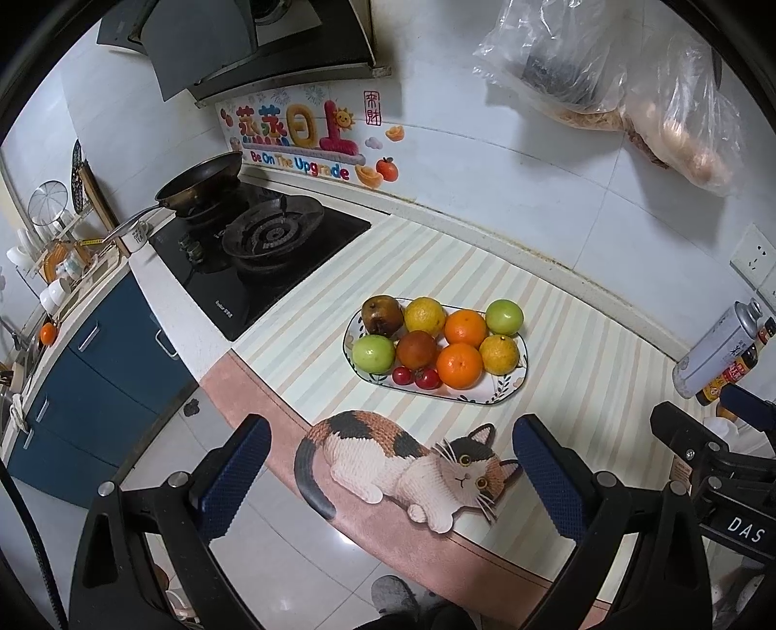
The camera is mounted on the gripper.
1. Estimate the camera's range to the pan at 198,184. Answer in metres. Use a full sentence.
In this image, the depth of the pan at 198,184 is roughly 0.62 metres.
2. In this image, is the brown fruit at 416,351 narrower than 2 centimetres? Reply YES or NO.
NO.
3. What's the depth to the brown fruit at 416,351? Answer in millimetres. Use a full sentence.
Along the camera's viewing axis, the brown fruit at 416,351 is 387 millimetres out.
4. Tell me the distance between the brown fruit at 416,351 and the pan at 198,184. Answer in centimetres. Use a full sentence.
The estimated distance from the pan at 198,184 to the brown fruit at 416,351 is 74 centimetres.
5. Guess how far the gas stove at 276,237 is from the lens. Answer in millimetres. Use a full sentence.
The distance from the camera to the gas stove at 276,237 is 627 millimetres.
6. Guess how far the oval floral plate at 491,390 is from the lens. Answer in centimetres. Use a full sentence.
Relative to the camera, the oval floral plate at 491,390 sits at a depth of 40 centimetres.
